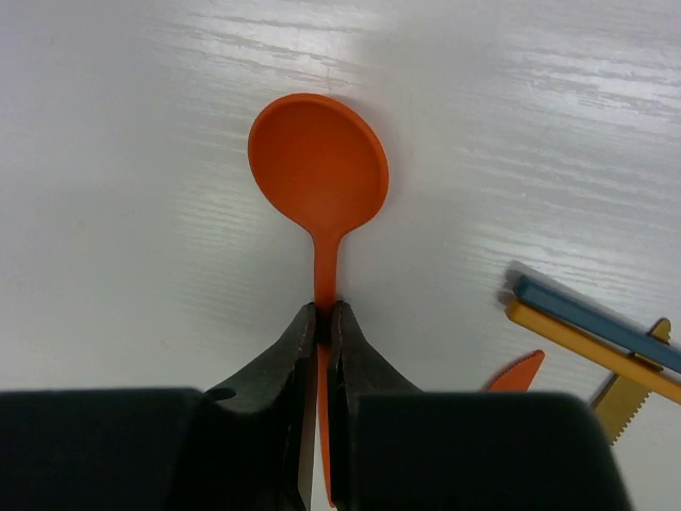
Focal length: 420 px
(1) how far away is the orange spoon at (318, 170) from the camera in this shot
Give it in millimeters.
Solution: 125 mm
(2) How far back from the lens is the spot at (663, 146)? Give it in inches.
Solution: 4.6 in
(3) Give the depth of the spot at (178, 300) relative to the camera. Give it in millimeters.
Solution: 158 mm
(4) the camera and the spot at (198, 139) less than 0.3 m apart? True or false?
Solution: True
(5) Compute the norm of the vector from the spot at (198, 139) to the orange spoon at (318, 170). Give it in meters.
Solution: 0.041 m
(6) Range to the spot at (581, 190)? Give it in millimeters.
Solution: 125 mm
